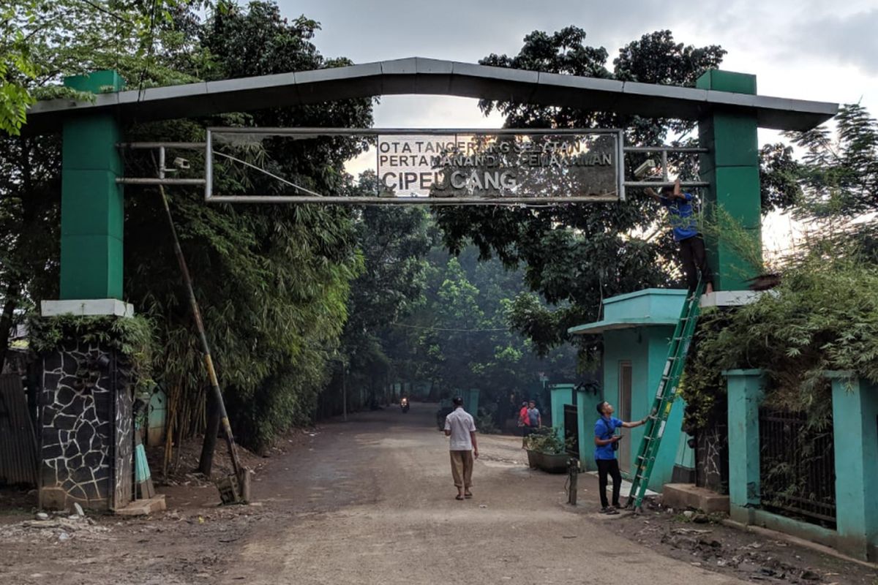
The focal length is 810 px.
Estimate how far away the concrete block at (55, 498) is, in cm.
1078.1
